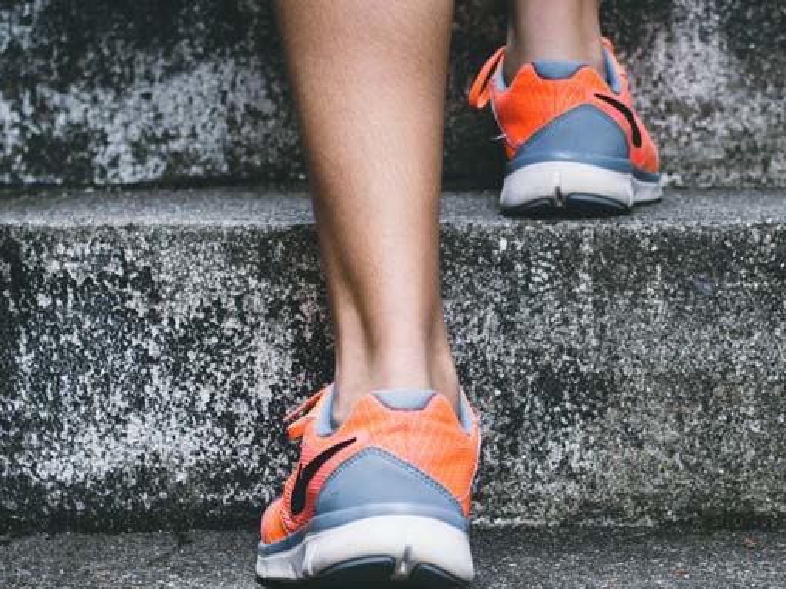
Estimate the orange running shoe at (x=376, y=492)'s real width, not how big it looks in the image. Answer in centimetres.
To fit around the orange running shoe at (x=376, y=492), the fingers should spread 10.3 centimetres.

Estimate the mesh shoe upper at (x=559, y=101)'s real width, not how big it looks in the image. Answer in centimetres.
To fit around the mesh shoe upper at (x=559, y=101), the fingers should spread 10.1 centimetres.

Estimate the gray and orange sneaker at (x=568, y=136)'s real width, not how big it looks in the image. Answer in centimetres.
To fit around the gray and orange sneaker at (x=568, y=136), the fingers should spread 10.7 centimetres.

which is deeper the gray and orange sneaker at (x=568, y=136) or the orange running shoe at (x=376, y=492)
Measured from the camera, the farther of the gray and orange sneaker at (x=568, y=136) and the orange running shoe at (x=376, y=492) is the gray and orange sneaker.

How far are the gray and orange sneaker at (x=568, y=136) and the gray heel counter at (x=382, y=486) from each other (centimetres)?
The 3D distance between the gray and orange sneaker at (x=568, y=136) and the gray heel counter at (x=382, y=486) comes to 26.6 centimetres.

